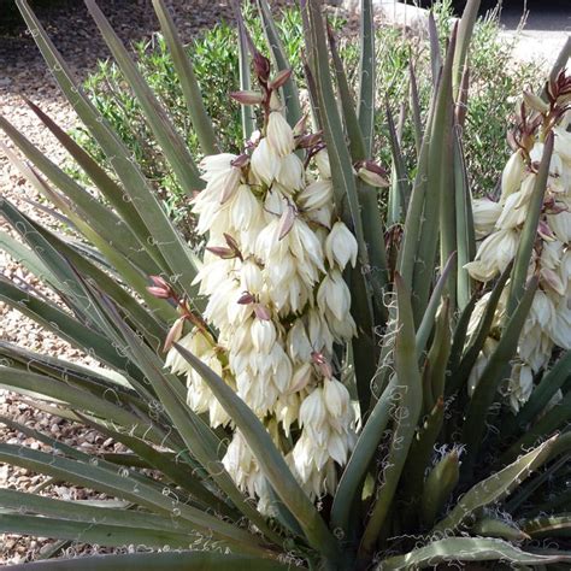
### Planning a pinch grasp on the flower bud seen at (341, 246): how wide is it?
roughly 0.03 meters

### Give the true size of the creamy white flower seen at (494, 255) along its longest axis.
roughly 0.07 meters

### How wide is the creamy white flower seen at (494, 255) where the fingers would close on it?
roughly 0.04 meters

